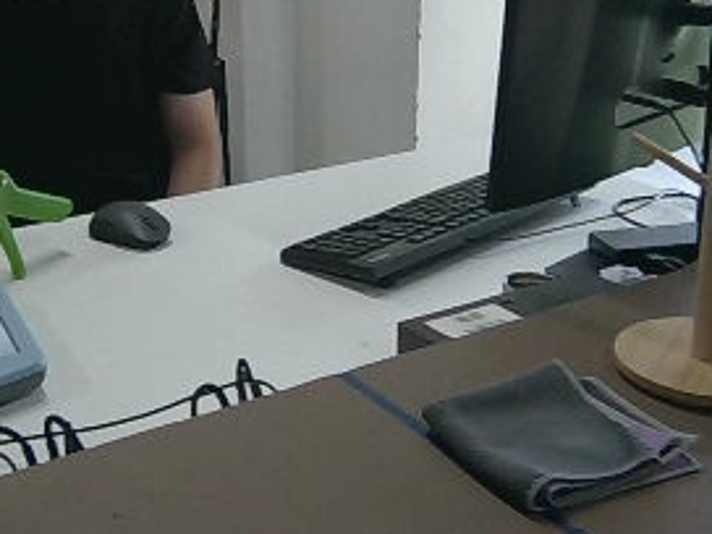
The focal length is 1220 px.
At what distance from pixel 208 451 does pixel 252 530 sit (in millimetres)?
91

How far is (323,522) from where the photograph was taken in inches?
27.95

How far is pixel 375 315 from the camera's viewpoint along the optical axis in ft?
4.072

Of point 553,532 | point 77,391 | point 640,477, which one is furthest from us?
point 77,391

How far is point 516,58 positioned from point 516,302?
22.4 cm

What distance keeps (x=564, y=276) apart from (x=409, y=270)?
0.174 meters

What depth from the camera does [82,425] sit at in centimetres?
101.5

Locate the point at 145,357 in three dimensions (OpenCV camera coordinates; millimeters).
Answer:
(-198, 85, 1141)

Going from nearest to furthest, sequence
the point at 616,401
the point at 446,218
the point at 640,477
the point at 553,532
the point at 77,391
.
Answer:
the point at 553,532 → the point at 640,477 → the point at 616,401 → the point at 77,391 → the point at 446,218

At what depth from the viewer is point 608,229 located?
4.818ft

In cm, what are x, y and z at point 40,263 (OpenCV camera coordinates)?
(-35.5, -0.4, 135.5)

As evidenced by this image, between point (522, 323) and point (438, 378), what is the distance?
12.2cm

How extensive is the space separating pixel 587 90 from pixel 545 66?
0.261 ft

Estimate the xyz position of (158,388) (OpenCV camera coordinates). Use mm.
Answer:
(-176, 108, 1080)

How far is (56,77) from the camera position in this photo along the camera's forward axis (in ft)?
5.693

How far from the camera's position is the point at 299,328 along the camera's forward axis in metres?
1.205

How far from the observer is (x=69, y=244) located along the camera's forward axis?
1.411 metres

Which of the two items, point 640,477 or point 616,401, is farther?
point 616,401

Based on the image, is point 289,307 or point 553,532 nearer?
point 553,532

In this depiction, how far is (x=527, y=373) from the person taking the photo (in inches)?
32.95

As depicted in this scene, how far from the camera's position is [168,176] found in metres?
1.871

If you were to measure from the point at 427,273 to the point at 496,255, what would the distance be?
10.2 cm

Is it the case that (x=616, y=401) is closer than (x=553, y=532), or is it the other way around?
(x=553, y=532)
